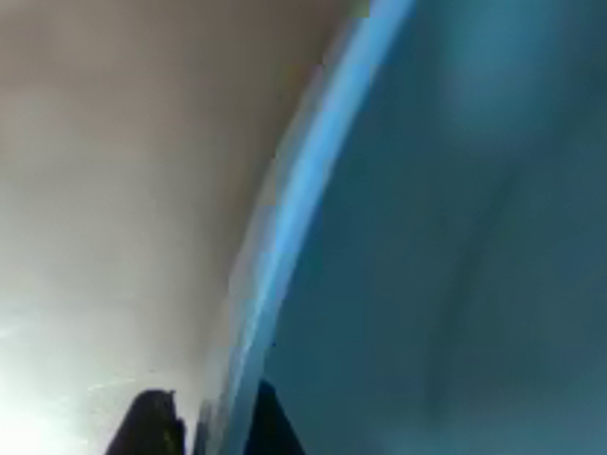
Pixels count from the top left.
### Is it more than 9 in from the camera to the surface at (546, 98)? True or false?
False.

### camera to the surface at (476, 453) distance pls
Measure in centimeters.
Somewhere near 12.4 cm.

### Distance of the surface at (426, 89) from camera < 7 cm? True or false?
False.

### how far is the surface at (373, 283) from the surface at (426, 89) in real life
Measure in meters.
About 0.023 m apart.

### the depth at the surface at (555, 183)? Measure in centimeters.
Around 12.1 cm.

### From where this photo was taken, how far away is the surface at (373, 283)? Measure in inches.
The depth is 4.4 in.

